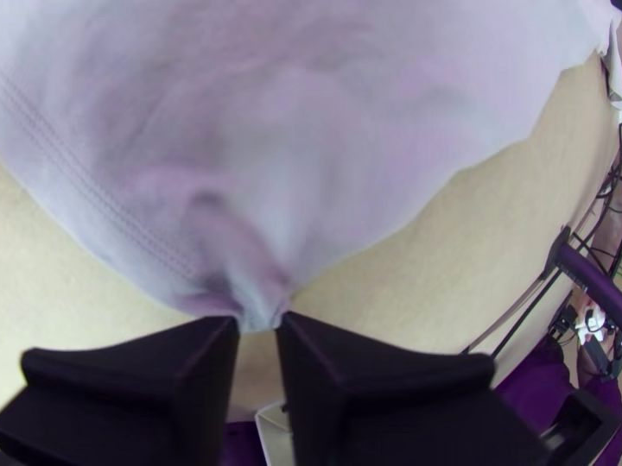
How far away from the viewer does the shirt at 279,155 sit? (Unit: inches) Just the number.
3.5
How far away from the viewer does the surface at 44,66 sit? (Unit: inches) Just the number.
1.8
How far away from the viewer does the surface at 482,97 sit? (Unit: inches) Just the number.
4.2
